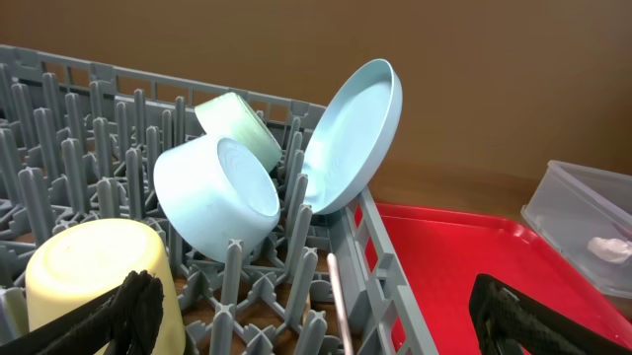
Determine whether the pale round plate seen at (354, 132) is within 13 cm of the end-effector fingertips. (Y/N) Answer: N
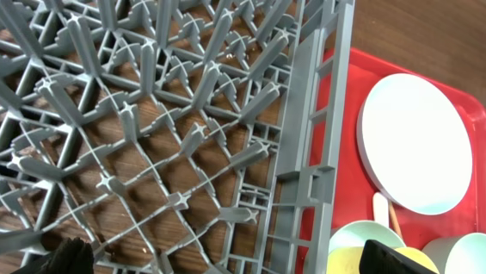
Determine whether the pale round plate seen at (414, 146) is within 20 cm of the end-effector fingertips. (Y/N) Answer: N
